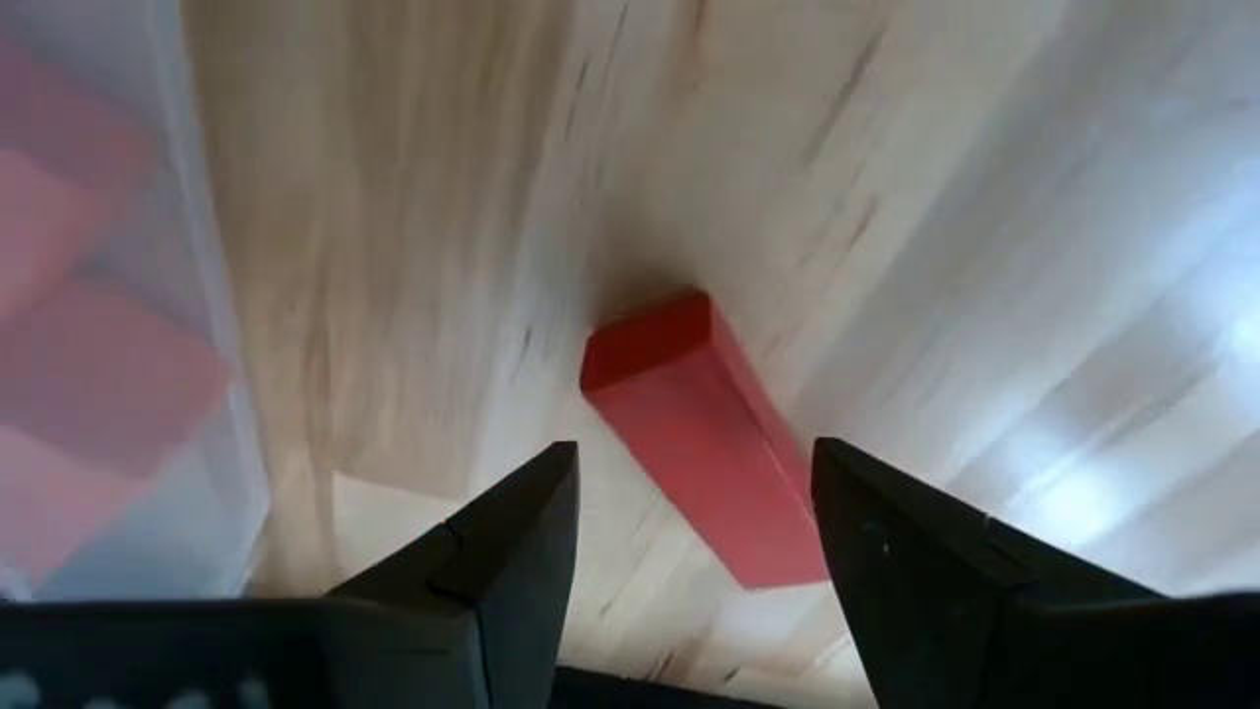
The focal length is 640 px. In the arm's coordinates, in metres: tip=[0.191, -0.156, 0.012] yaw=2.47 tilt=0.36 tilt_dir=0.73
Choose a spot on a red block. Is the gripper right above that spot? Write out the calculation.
Red block: at (672, 386)
Going straight down, the gripper lands at: (705, 443)
Offset right in the picture ≈ -0.006 m
Offset up in the picture ≈ 0.013 m
Picture right, in the arm's axes = (cos(yaw), sin(yaw)) = (cos(2.47), sin(2.47)) = (-0.783, 0.622)
Picture up, in the arm's axes = (-sin(yaw), cos(yaw)) = (-0.622, -0.783)
Move = offset right × picture right + offset up × picture up = -0.006 × (-0.783, 0.622) + 0.013 × (-0.622, -0.783) = (-0.003, -0.014) m
New position = tip + move = (0.191, -0.156) + (-0.003, -0.014) = (0.188, -0.170) m
Distance to move = √((-0.003)² + (-0.014)²) = 0.014 m
Lined up (within 0.02 m)? 0.014 < 0.02, so yes
